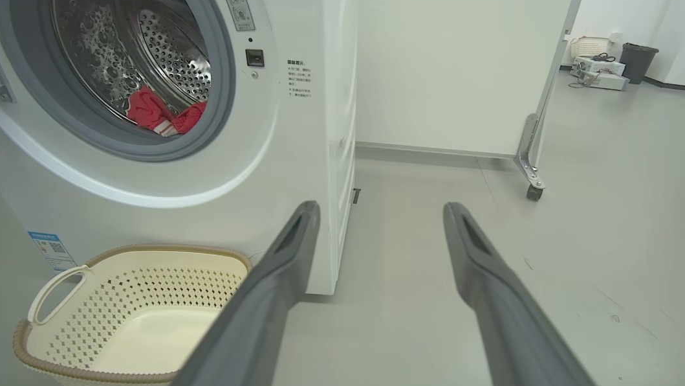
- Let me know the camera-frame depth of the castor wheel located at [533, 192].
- 902 millimeters
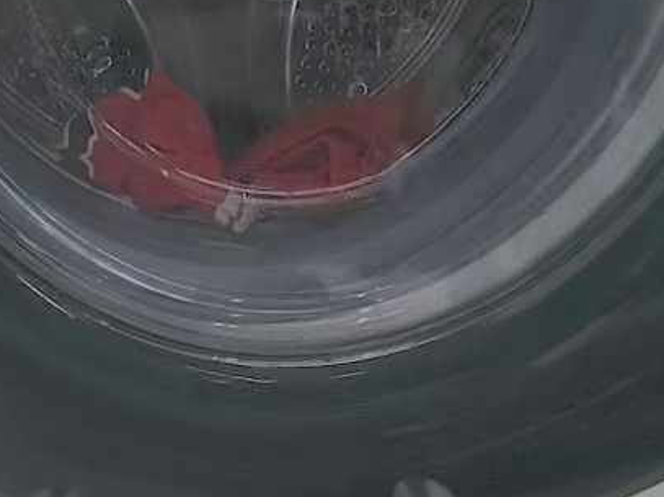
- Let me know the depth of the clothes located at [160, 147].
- 383 millimeters
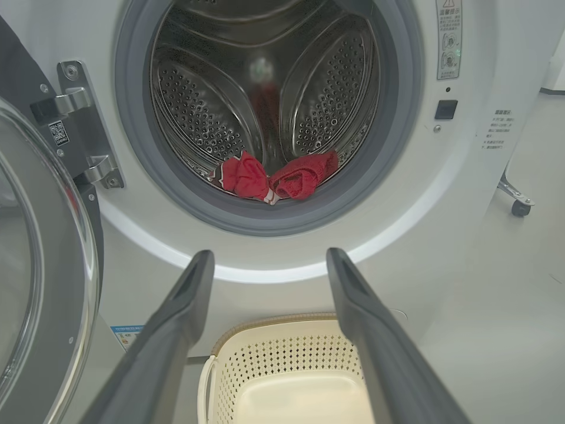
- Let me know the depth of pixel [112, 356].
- 510 millimeters
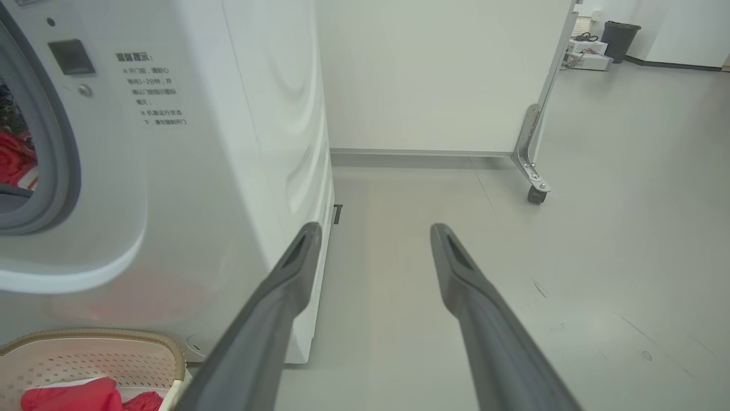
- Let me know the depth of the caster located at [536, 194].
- 738 millimeters
